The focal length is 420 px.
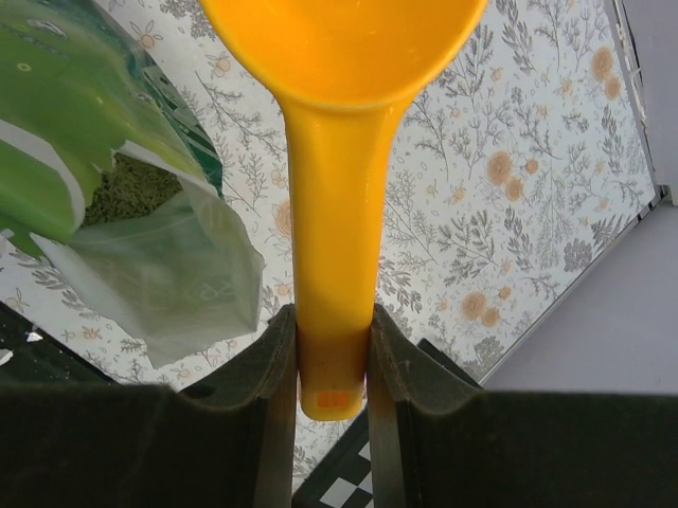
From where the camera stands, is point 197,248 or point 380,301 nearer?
point 197,248

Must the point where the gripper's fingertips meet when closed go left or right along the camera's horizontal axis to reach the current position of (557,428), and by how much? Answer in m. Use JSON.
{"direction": "right", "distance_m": 0.019}

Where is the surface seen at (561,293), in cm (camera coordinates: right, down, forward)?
(33.8, 5.3, 62.7)

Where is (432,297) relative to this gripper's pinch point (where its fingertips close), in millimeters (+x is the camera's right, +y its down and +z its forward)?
(119, 31, 377)

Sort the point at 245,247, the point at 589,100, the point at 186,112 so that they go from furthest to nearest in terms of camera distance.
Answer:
1. the point at 589,100
2. the point at 186,112
3. the point at 245,247

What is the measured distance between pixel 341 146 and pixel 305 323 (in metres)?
0.052

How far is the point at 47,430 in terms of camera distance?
3.2 cm

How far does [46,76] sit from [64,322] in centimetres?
27.7

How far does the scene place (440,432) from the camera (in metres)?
0.047

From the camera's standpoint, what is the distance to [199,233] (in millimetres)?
253

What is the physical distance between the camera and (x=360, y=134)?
86 mm

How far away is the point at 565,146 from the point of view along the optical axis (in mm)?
548

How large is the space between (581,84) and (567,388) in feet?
1.331

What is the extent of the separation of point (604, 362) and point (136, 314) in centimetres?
60.6

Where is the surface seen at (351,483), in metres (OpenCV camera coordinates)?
(0.014, 0.273, 0.503)

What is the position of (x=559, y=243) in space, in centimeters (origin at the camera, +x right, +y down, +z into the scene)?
(31.7, -2.1, 59.6)

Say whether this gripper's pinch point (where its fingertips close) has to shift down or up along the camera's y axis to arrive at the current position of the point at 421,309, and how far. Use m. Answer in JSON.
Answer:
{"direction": "down", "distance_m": 0.045}

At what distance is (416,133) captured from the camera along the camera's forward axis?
0.453 meters

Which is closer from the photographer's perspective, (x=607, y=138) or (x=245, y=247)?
(x=245, y=247)

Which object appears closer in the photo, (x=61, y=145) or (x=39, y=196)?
(x=39, y=196)

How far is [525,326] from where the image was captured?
2.018 feet

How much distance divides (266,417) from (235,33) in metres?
0.069

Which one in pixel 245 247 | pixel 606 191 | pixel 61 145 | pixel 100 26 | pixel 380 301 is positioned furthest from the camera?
pixel 606 191

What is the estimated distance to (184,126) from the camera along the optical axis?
0.285m

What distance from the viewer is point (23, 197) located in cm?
9.2

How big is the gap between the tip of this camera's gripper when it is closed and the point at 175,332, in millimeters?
85

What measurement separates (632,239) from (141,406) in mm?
809
